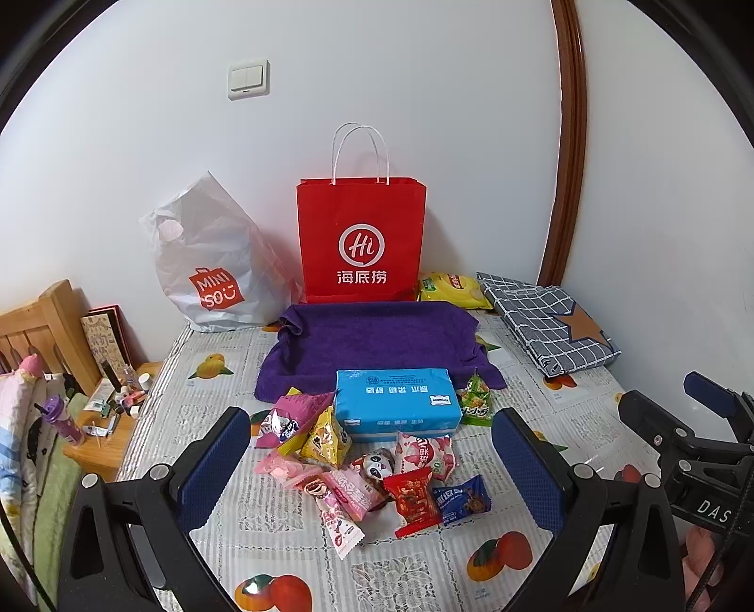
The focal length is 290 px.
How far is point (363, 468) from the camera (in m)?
0.279
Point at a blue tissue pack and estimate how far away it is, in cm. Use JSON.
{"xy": [398, 407], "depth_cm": 33.4}
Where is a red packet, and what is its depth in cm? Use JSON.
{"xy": [415, 502], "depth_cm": 25.4}
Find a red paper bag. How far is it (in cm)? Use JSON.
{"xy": [361, 240], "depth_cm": 50.9}
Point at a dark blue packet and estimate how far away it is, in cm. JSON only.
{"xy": [462, 499], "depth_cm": 26.4}
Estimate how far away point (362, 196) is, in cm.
45.9
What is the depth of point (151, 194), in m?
0.470
